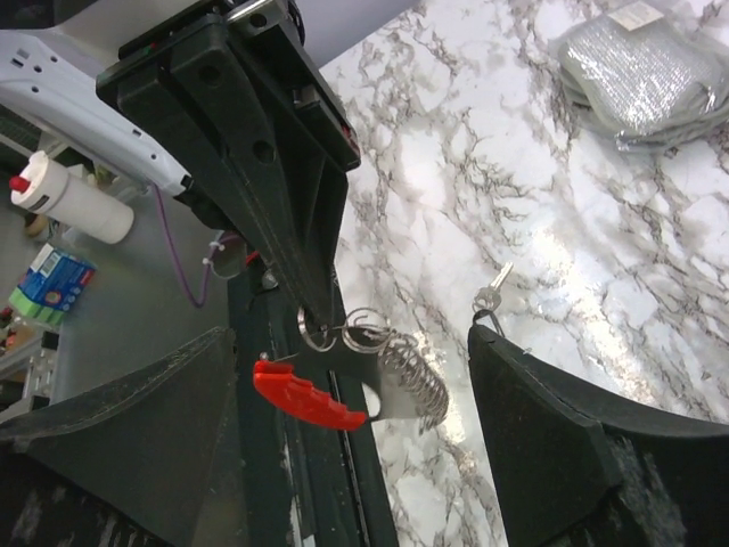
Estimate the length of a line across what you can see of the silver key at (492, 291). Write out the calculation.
Real size: about 5.3 cm
Edge pixels: (482, 309), (510, 261)
Apparent size = sqrt((510 - 482)^2 + (309 - 261)^2) = 56 px
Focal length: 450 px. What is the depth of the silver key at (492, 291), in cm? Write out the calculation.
Distance = focal length * real size / apparent size = 450 * 5.3 / 56 = 42.6 cm
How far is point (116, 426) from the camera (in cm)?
7.8
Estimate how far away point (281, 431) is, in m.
0.481
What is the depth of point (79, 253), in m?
0.820
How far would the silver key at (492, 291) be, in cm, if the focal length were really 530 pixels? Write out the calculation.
Distance = focal length * real size / apparent size = 530 * 5.3 / 56 = 50.2 cm
